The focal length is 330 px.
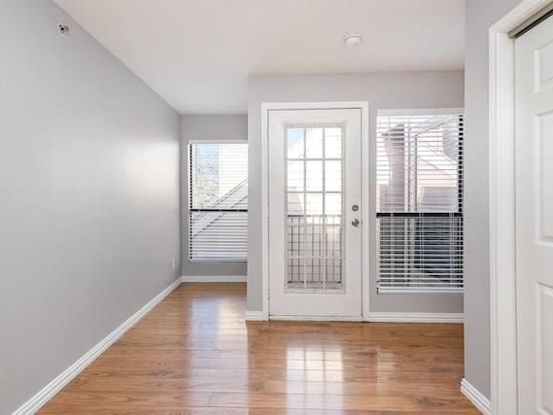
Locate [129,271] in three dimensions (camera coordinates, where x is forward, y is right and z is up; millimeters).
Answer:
(3012, -1339, -584)

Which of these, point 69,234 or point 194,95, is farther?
point 194,95

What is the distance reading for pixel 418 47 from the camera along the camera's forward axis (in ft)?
8.72

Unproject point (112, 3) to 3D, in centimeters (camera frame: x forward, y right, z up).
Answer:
(200, -100, 124)

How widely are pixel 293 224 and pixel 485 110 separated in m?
1.86

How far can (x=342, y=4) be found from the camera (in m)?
2.07

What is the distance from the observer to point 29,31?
5.81 feet

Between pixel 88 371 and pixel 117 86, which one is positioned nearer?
pixel 88 371

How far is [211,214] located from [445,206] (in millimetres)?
2962

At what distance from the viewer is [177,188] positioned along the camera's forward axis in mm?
4495

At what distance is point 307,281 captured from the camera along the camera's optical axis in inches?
128

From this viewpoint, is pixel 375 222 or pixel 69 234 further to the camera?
pixel 375 222

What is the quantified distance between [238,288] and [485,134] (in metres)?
3.37

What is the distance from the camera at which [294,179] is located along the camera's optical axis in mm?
3228

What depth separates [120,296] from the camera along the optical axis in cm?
282

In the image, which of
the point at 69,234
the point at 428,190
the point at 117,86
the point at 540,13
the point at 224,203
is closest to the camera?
the point at 540,13

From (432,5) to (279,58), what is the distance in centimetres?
117

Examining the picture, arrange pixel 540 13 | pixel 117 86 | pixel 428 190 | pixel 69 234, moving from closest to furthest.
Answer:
pixel 540 13, pixel 69 234, pixel 117 86, pixel 428 190

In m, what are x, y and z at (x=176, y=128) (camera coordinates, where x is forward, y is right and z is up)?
(4.45, -1.34, 1.06)

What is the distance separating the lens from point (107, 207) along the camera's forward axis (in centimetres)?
259

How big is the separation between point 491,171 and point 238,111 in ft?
11.2

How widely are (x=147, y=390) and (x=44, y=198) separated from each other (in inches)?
50.4

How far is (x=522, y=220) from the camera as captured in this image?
163 cm
